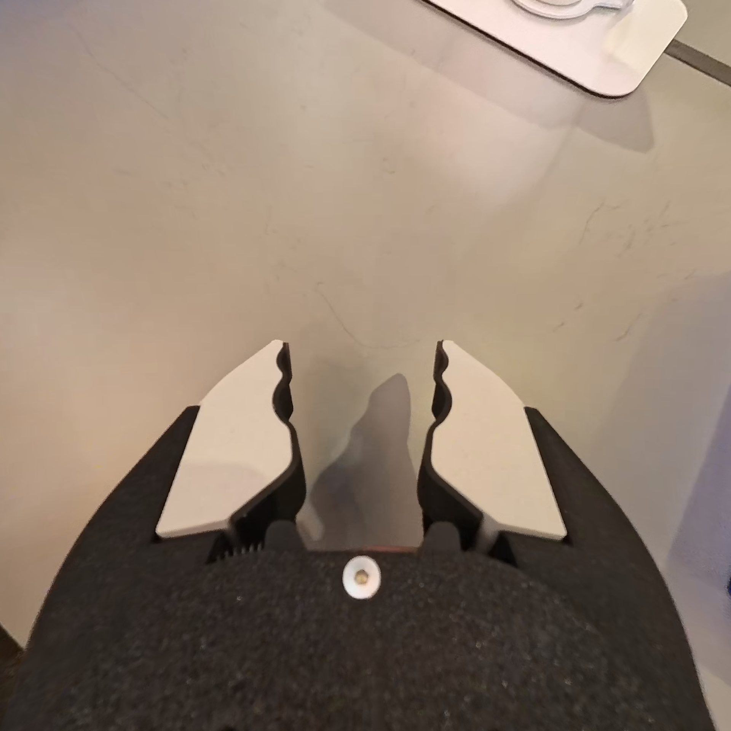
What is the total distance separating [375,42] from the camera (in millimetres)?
249

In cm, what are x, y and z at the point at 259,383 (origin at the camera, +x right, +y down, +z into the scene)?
(-3.4, 0.6, 9.8)

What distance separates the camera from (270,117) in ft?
0.723

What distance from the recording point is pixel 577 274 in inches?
7.85

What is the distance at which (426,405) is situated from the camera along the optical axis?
17.0 centimetres

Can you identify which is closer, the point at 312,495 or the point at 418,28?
the point at 312,495

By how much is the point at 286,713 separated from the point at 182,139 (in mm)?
286

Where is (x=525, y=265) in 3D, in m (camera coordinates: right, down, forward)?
(0.104, -0.065, 0.199)

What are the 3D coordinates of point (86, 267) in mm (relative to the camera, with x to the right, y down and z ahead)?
(-164, -58, 180)

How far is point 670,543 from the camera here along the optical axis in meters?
0.157

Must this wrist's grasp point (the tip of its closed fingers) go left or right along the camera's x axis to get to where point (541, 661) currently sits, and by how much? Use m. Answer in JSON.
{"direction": "right", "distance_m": 0.024}

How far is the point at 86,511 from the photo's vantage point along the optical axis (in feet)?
0.478

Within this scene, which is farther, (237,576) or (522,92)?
(522,92)

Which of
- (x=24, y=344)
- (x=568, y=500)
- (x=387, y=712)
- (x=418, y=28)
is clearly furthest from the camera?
(x=418, y=28)

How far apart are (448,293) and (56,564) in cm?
24.0

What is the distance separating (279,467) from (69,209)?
235 millimetres

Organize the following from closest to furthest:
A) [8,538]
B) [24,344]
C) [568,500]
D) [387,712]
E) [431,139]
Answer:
[387,712]
[568,500]
[8,538]
[24,344]
[431,139]

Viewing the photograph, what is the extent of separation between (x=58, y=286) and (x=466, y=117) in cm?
29.6

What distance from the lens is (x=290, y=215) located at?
199 mm

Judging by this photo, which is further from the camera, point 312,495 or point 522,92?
point 522,92

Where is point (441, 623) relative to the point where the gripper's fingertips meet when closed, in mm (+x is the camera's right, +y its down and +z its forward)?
(12, 47, -99)

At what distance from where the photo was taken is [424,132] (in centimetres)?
22.6

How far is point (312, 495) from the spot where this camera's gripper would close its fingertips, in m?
0.080

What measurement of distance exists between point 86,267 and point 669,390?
350 millimetres

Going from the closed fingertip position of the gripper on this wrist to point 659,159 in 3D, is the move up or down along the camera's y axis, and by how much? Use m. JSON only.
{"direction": "up", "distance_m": 0.146}

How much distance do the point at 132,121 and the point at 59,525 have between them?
9.99 inches

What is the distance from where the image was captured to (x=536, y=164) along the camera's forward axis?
223mm
